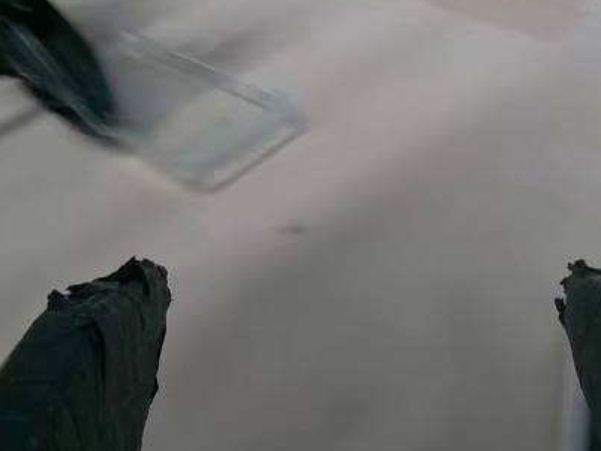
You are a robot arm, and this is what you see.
- line length the point at <391, 180> to the point at <131, 147> (cm): 11.8
- line length the point at <2, 152> to the point at <360, 98> (cm): 16.6
- line length the point at <348, 3> to the point at <393, 71> (cm): 8.5
- the point at <360, 98> depth value (cm): 27.2
- camera range to the point at <391, 180> (cm): 22.9
- depth reading for the point at <393, 71> (cm): 28.6
- depth reading for the point at <313, 12> (cm): 34.4
